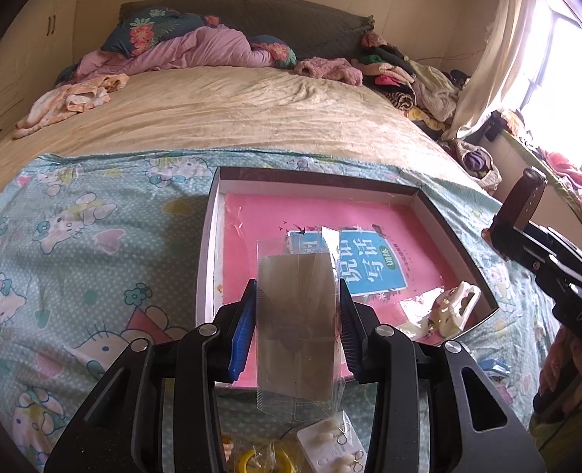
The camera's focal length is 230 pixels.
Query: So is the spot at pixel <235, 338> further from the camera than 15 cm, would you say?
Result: No.
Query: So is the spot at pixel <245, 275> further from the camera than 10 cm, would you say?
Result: Yes.
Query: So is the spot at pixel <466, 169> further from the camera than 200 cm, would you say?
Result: No.
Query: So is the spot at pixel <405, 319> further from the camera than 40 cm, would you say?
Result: No.
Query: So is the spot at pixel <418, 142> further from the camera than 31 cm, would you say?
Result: Yes.
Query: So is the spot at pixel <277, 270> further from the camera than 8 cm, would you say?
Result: Yes.
